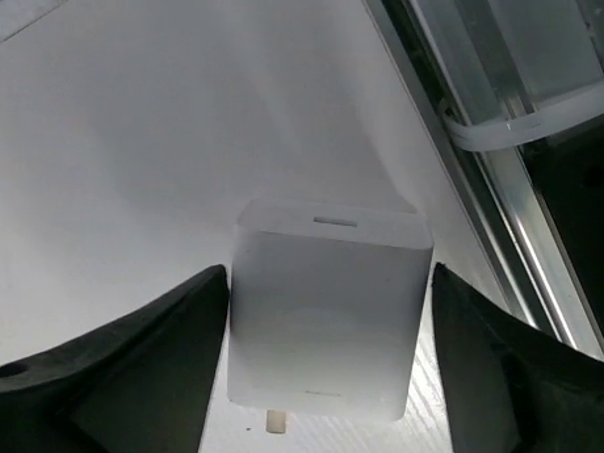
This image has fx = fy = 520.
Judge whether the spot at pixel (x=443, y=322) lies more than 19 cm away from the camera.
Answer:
No.
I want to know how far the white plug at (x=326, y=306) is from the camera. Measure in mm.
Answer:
137 mm.
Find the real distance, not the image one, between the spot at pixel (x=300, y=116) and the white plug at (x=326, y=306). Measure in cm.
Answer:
5.8 cm.
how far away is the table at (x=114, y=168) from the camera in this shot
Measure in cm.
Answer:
16.8 cm.
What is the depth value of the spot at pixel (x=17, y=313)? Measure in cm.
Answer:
18.9 cm.
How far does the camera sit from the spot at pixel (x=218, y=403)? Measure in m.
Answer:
0.192 m.
